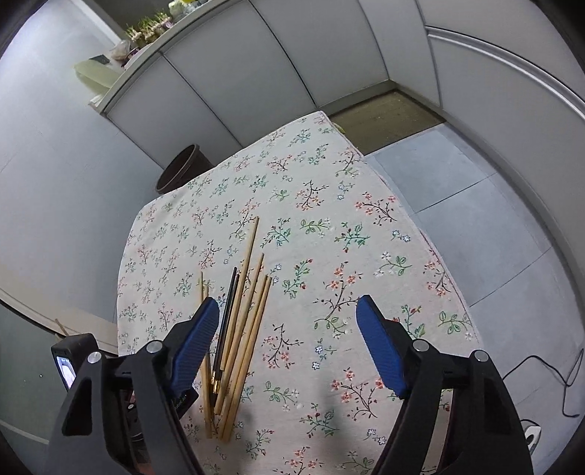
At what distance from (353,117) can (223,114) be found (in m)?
0.587

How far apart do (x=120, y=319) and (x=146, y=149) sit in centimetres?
87.0

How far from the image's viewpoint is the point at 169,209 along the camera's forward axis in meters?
0.538

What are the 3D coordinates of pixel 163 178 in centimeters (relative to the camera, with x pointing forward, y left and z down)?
(87.4, 56.6, -26.4)

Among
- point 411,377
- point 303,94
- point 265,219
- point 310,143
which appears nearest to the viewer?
point 411,377

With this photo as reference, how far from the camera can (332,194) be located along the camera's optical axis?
12.62 inches

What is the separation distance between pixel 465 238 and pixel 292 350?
1.731 feet

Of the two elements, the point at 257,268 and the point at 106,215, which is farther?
the point at 106,215

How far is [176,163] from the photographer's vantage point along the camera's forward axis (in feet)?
2.960

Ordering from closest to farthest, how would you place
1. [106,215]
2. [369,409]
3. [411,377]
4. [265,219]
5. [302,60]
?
[411,377]
[369,409]
[265,219]
[106,215]
[302,60]

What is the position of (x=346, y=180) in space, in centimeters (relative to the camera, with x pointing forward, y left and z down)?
(31.9, -7.9, -8.2)

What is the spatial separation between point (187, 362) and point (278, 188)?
33.6cm

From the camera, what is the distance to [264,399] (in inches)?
8.43

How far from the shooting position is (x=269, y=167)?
1.386 feet

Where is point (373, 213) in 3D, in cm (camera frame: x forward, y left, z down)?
(27.3, -10.1, -3.1)

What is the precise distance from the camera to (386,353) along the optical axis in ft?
0.250

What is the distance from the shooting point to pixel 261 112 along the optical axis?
91.0 centimetres

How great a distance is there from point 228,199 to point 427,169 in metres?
0.612

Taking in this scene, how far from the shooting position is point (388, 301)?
0.698 feet

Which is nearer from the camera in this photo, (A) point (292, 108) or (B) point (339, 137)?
(B) point (339, 137)

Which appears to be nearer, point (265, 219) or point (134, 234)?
point (265, 219)

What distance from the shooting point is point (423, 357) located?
6.5 centimetres

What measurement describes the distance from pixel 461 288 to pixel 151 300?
70.4 centimetres
